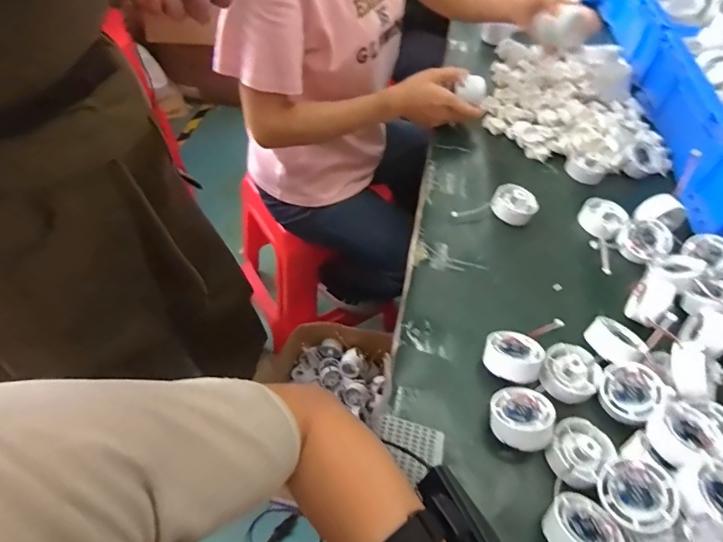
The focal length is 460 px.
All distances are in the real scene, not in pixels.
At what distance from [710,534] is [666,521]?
0.142 ft

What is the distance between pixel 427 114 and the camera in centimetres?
72.3

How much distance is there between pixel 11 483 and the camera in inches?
6.79

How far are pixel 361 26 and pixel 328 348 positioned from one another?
0.70 metres

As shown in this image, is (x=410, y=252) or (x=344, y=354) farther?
(x=344, y=354)

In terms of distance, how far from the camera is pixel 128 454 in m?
0.21

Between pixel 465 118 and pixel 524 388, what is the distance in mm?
463

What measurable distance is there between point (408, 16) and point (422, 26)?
49 mm

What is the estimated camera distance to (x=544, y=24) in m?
0.67

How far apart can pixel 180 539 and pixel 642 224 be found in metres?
0.60

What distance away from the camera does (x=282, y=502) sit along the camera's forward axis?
1067mm

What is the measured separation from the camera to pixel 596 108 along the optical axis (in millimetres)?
787

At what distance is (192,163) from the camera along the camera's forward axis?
75.81 inches

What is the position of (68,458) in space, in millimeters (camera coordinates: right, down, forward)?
(-122, 78, 190)

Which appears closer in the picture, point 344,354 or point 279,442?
point 279,442

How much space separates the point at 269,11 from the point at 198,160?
1.44 metres

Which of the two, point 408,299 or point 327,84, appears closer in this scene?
point 408,299

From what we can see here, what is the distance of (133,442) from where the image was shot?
0.22m

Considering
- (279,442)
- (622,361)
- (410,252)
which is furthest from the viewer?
(410,252)

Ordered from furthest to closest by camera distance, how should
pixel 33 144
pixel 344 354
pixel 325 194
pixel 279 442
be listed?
pixel 344 354, pixel 325 194, pixel 33 144, pixel 279 442

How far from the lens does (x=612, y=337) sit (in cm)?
47.2

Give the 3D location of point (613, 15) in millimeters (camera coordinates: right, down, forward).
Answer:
(565, -573, 1022)

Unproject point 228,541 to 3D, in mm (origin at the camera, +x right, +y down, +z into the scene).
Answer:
(-287, 584, 986)
